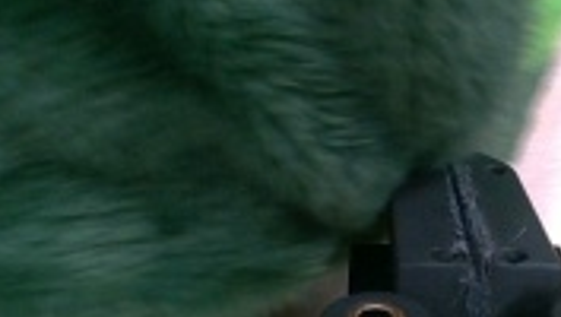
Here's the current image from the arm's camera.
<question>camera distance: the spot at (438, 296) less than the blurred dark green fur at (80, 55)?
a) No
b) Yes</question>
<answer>b</answer>
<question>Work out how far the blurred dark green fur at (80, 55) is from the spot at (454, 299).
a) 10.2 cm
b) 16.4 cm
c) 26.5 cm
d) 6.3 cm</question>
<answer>d</answer>
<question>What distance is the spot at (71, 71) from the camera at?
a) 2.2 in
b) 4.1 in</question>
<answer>b</answer>
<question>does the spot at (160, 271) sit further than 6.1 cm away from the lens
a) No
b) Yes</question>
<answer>b</answer>
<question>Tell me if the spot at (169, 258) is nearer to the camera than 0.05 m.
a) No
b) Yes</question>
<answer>a</answer>
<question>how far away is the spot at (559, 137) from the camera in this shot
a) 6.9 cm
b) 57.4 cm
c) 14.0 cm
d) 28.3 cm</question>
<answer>c</answer>
